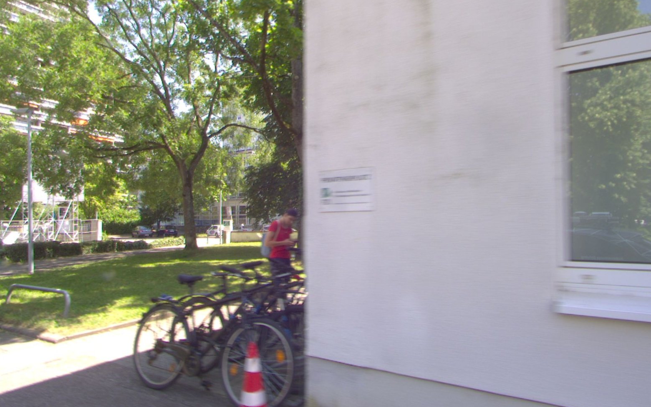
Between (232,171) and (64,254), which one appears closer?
(64,254)

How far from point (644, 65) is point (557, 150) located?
83cm

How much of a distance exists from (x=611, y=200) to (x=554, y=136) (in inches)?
39.4

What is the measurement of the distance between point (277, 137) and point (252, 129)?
217cm

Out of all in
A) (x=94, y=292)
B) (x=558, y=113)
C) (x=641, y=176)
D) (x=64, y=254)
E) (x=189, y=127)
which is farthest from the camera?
(x=189, y=127)

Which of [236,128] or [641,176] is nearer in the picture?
[641,176]

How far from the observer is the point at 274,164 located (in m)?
21.5

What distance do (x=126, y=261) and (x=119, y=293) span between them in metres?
7.61

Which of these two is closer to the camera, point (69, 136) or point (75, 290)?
point (75, 290)

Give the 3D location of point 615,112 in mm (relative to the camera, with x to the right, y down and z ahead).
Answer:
(1959, -595, 2853)

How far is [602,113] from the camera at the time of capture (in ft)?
9.47

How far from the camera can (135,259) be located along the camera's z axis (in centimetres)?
1552

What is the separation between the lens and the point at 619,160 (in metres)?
2.83

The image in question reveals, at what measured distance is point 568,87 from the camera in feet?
8.20

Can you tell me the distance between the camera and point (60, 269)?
12.2 m

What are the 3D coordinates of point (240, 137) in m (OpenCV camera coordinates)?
(-5.26, -3.87, 24.96)

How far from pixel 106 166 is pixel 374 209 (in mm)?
19771

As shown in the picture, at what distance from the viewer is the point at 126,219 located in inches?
2272

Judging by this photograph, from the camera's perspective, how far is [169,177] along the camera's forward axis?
70.3ft

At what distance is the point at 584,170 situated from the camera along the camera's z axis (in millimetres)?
2910

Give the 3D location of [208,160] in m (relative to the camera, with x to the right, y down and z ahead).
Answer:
(-7.04, -2.49, 24.32)

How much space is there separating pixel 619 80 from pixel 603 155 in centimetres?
49

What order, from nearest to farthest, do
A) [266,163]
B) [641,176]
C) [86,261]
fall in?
[641,176] < [86,261] < [266,163]
